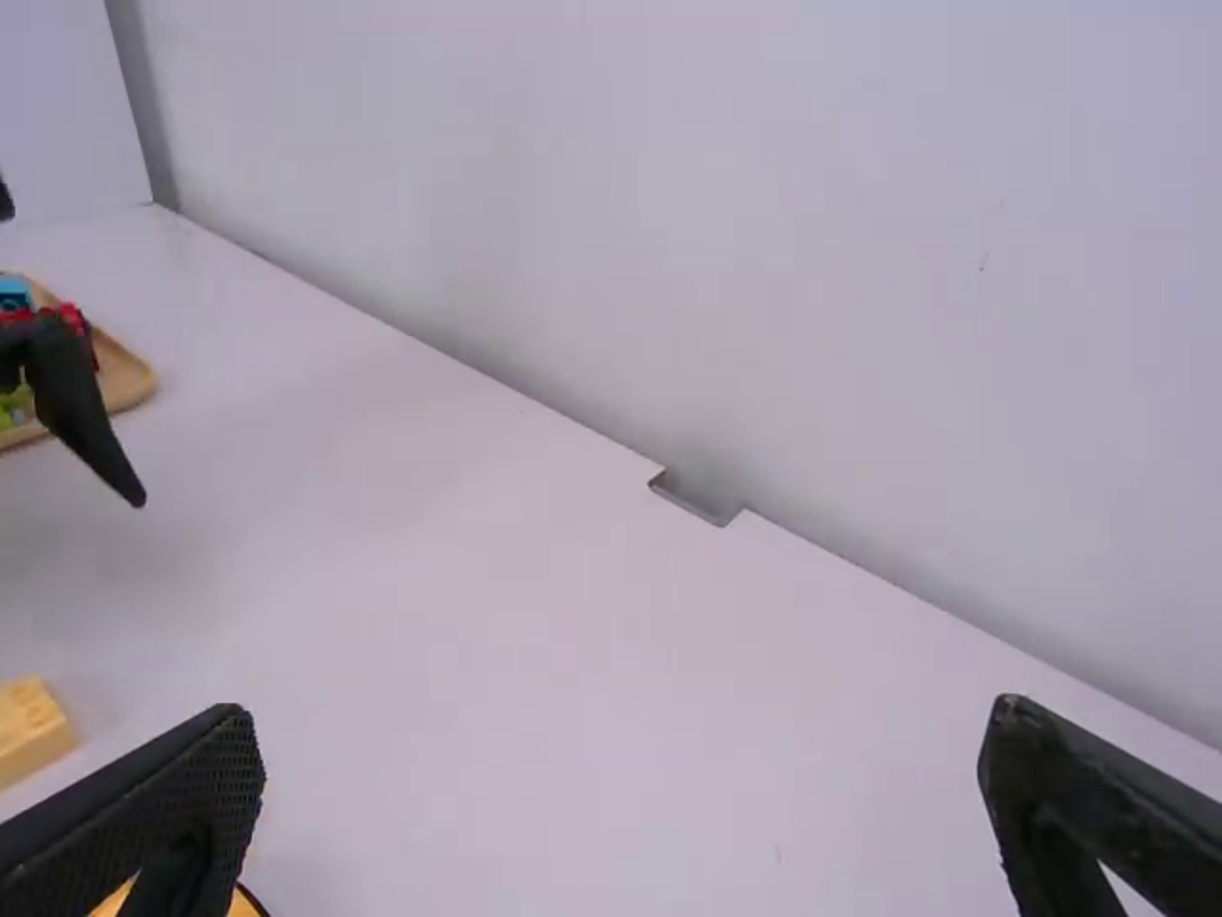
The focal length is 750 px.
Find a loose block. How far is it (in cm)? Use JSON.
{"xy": [29, 726], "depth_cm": 31.2}
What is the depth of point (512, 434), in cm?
56.0
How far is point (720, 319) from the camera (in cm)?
49.6
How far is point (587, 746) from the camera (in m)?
0.354
